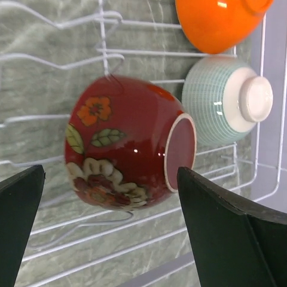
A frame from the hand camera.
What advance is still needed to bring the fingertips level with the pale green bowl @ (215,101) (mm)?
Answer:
Approximately 114 millimeters
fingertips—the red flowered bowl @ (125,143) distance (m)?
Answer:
Approximately 0.020 meters
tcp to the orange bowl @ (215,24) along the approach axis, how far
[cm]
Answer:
Approximately 16.9 centimeters
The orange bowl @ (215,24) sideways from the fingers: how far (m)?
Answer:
Right 0.105 meters
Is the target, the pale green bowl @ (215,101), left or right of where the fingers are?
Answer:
Right
